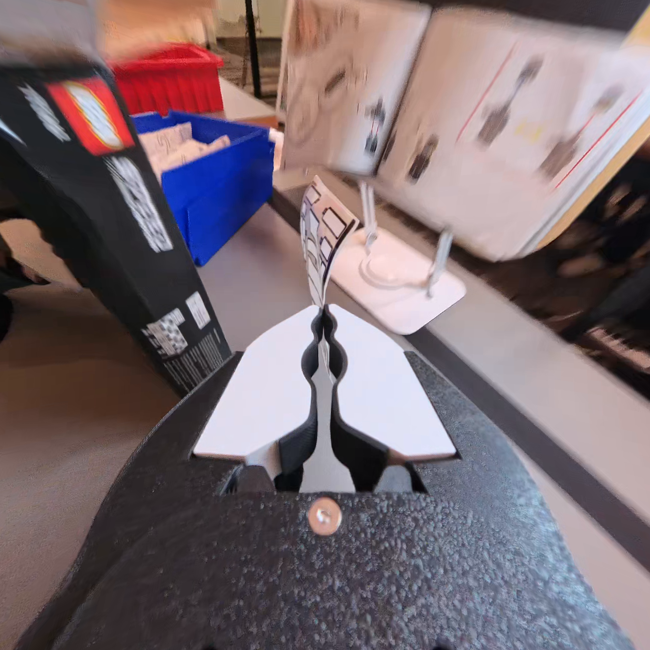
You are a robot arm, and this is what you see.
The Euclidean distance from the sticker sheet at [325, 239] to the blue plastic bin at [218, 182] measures 360 mm.
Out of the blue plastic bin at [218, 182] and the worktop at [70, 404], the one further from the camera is the blue plastic bin.
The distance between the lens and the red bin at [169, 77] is 640 mm.
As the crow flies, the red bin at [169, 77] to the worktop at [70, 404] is 757 mm.
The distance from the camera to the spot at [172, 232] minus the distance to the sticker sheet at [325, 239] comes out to 44 mm.
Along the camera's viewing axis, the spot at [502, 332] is 398 mm out.
